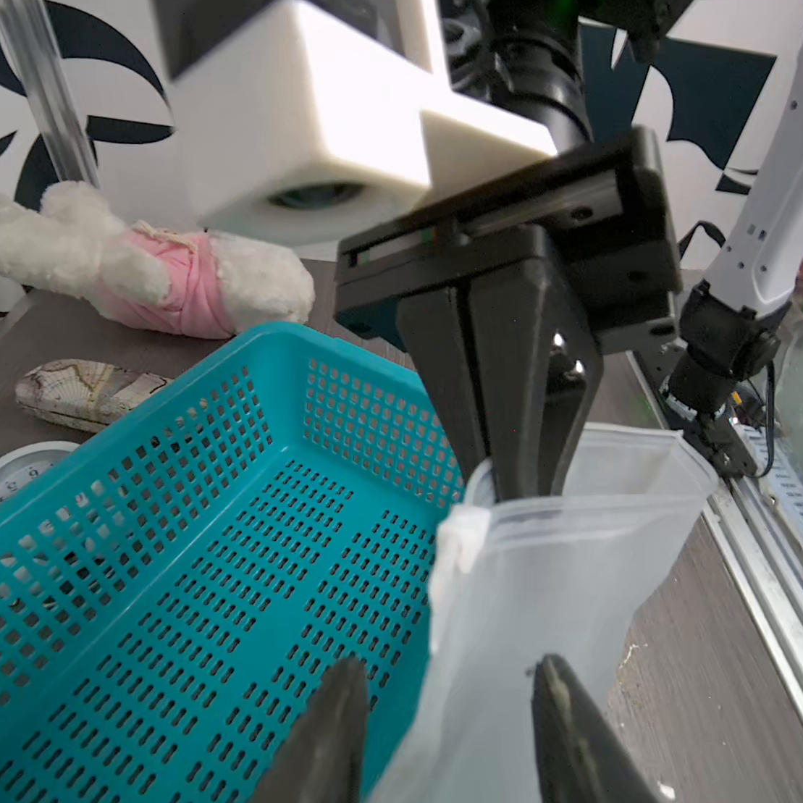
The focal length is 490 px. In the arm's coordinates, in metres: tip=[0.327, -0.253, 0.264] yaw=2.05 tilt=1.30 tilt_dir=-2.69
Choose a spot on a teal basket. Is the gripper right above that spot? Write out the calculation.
Teal basket: at (53, 699)
Going straight down, the gripper lands at: (442, 683)
Error right in the picture ~ -0.211 m
Error up in the picture ~ 0.067 m, after correcting for the viewing angle (in raw pixels, the point is below the landing spot)
Picture right, in the arm's axes = (cos(yaw), sin(yaw)) = (cos(2.05), sin(2.05)) = (-0.461, 0.887)
Picture up, in the arm's axes = (-sin(yaw), cos(yaw)) = (-0.887, -0.461)
Move = error right * picture right + error up * picture up = -0.211 * (-0.461, 0.887) + 0.067 * (-0.887, -0.461) = (0.038, -0.218) m
Goal = tip + move = (0.327, -0.253) + (0.038, -0.218) = (0.365, -0.471) m
Distance to move = sqrt(0.038**2 + (-0.218)**2) = 0.221 m
Lined up (within 0.02 m)? 0.221 >= 0.02, so no
